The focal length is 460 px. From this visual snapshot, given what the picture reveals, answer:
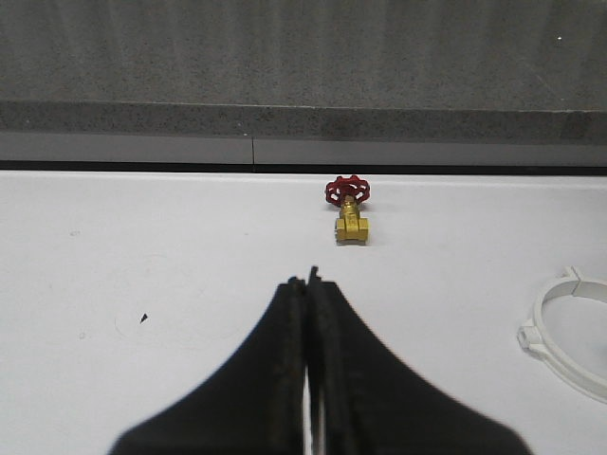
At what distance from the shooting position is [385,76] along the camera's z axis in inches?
23.95

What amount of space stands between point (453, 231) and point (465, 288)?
83 mm

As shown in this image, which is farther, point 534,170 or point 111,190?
point 534,170

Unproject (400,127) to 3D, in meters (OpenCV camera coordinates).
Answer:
(0.114, -0.094, 0.552)

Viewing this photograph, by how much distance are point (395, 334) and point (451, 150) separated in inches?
10.68

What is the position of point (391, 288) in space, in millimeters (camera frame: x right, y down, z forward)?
(85, 80, 454)

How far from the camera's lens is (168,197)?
558 mm

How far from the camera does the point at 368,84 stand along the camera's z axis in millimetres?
586

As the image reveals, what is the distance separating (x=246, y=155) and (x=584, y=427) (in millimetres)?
437

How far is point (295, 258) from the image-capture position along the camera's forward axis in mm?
483

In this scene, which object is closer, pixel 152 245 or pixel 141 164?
pixel 152 245

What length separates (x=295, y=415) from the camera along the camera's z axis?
6.4 centimetres

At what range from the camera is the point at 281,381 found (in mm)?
70

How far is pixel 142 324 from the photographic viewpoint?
415 millimetres

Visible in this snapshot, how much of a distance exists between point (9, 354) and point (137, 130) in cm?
27.7

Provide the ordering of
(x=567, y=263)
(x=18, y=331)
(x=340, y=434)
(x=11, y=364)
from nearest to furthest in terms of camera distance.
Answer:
(x=340, y=434)
(x=11, y=364)
(x=18, y=331)
(x=567, y=263)

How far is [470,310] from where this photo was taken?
43.5 centimetres

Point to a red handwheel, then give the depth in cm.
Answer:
(358, 191), 52.7 cm
